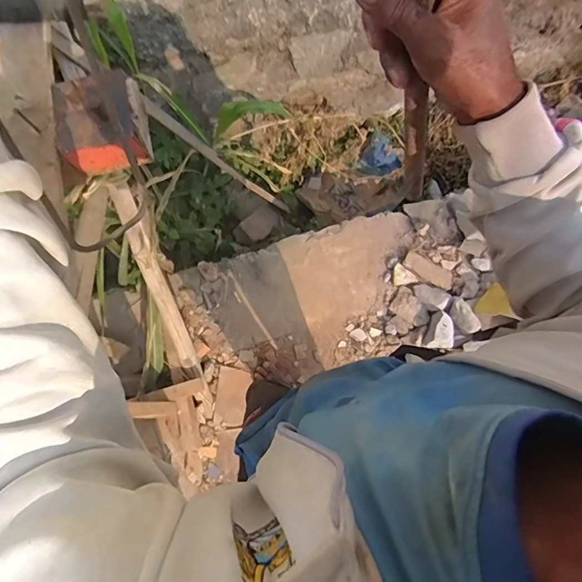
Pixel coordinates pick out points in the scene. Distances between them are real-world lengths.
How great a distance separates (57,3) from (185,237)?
1298mm

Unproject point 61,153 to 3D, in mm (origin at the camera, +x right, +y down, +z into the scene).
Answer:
(-276, -166, 515)

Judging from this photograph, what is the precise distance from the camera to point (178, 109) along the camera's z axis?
1.282m

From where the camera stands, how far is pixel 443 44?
0.915 feet

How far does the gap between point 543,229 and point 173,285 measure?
129.4 cm

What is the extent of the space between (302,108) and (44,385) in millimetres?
1804

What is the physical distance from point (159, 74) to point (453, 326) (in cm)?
134.1

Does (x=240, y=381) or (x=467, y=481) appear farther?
(x=240, y=381)

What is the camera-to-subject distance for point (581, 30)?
1846 mm

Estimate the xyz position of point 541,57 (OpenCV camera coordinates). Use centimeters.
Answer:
(114.5, -107.1, 195.9)

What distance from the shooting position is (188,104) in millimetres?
1662

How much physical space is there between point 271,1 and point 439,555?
159.9cm

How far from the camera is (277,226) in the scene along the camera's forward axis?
2017 mm

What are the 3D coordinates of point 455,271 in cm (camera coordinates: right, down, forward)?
(57.2, -6.9, 148.4)

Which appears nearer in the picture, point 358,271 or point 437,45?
point 437,45

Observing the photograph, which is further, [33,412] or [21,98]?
[21,98]

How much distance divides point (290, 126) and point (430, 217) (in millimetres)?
604

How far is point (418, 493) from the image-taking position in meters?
0.190

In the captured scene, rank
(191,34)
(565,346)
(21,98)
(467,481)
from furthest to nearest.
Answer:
(191,34)
(21,98)
(565,346)
(467,481)

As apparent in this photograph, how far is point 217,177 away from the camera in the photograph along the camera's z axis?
1.939m

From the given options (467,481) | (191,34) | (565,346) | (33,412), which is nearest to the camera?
(467,481)

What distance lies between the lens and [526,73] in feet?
6.784

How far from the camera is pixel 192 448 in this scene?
1.344m
